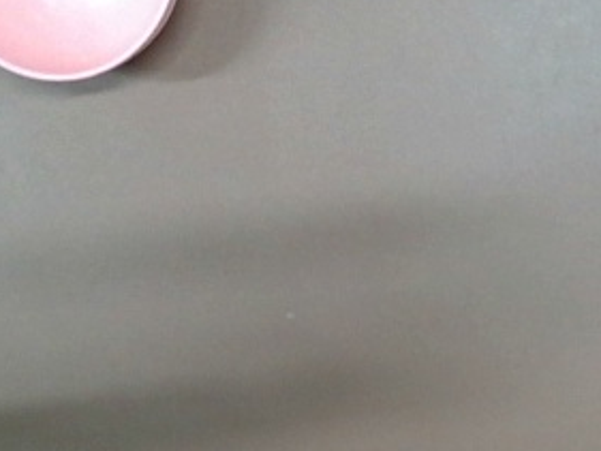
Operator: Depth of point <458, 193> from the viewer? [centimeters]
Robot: The camera is 48 centimeters from point <458, 193>.
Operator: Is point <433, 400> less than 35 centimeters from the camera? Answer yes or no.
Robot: No
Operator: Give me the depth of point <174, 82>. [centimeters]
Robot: 51 centimeters.
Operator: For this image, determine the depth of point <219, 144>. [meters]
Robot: Estimated at 0.51 meters.
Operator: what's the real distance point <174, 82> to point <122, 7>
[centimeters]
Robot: Close to 5 centimeters.
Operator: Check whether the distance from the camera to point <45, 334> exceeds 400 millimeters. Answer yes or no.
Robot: Yes
